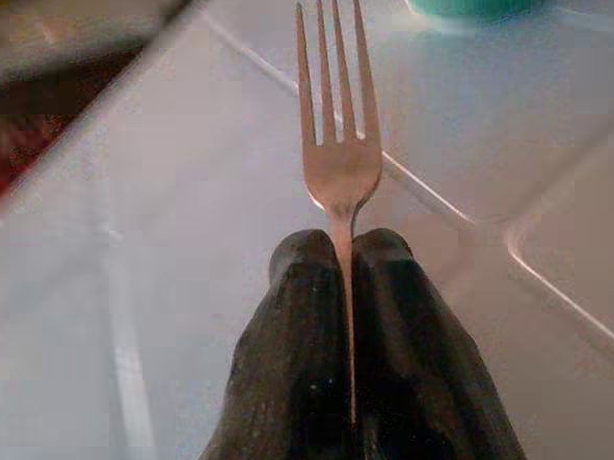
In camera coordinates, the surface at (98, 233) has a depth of 0.174 meters.
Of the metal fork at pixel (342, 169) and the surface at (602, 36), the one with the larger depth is the surface at (602, 36).
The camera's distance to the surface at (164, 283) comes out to 0.141 meters.
